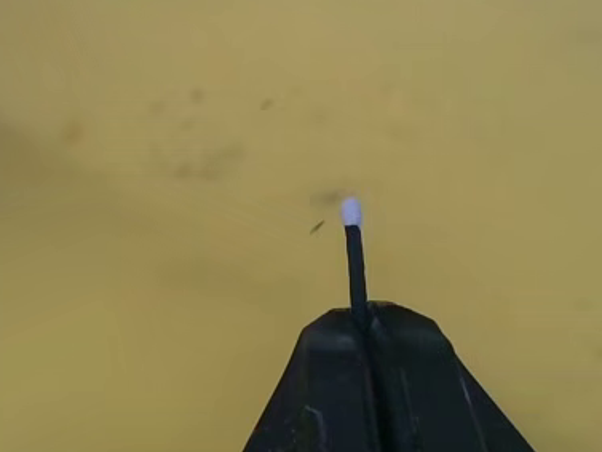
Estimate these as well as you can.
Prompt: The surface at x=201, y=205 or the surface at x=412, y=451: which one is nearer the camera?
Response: The surface at x=412, y=451

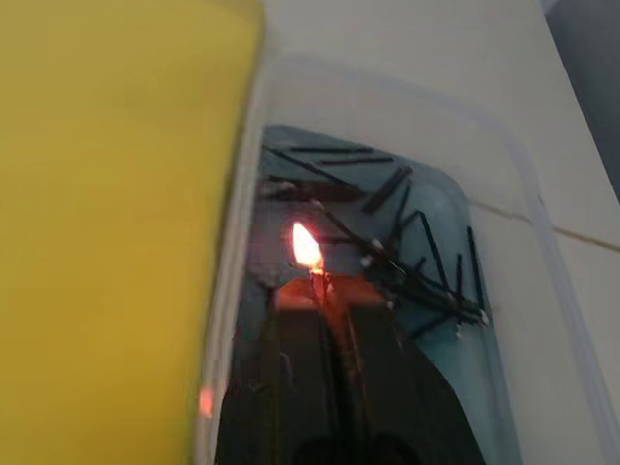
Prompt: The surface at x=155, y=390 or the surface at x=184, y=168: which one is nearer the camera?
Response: The surface at x=155, y=390

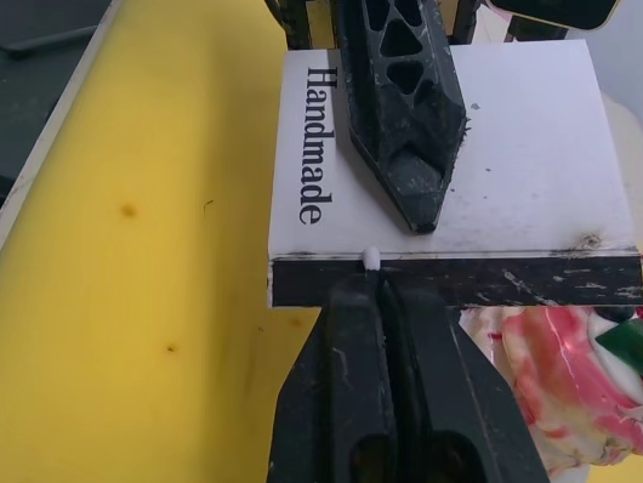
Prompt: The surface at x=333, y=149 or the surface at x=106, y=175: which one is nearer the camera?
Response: The surface at x=333, y=149

